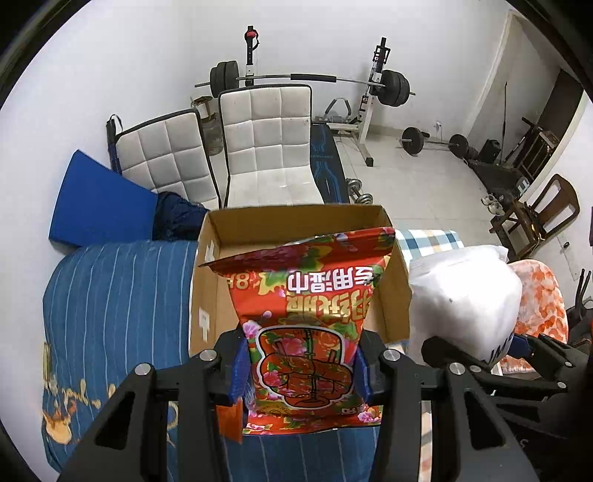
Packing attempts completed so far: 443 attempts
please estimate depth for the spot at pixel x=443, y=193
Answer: 178.8cm
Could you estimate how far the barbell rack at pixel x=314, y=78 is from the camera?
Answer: 136.4cm
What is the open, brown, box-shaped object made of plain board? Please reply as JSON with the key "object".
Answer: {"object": "cardboard box"}
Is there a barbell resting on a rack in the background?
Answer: Yes, there is.
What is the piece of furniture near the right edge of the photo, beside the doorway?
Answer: It is a brown wooden chair.
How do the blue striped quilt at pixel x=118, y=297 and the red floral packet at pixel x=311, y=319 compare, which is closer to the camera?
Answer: the red floral packet
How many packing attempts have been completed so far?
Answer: A total of 443 packing attempts have been completed so far.
